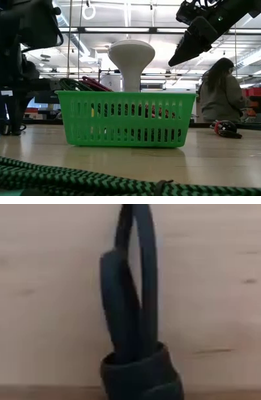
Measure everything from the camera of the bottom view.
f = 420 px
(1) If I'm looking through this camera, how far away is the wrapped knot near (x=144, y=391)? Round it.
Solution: Approximately 9 centimeters.
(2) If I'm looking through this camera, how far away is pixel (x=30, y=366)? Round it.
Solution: Approximately 11 centimeters.
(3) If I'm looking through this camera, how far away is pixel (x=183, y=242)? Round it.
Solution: Approximately 11 centimeters.
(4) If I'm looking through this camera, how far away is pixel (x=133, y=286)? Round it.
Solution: Approximately 10 centimeters.
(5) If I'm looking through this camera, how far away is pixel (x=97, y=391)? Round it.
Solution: Approximately 11 centimeters.
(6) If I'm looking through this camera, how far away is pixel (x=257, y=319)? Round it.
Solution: Approximately 11 centimeters.
